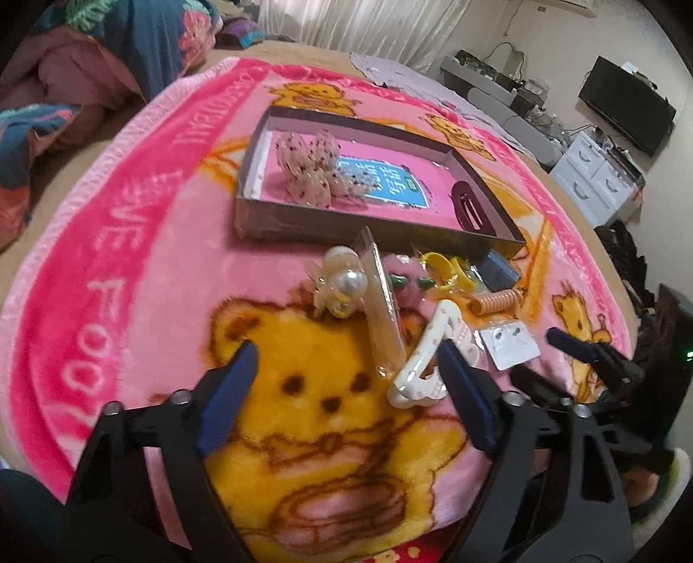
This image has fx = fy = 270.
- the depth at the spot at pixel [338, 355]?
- 16.0 cm
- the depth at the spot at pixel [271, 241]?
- 20.4 cm
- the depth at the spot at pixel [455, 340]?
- 15.9 cm
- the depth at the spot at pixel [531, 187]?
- 54.3 cm
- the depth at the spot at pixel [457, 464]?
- 13.6 cm
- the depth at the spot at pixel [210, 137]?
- 28.4 cm
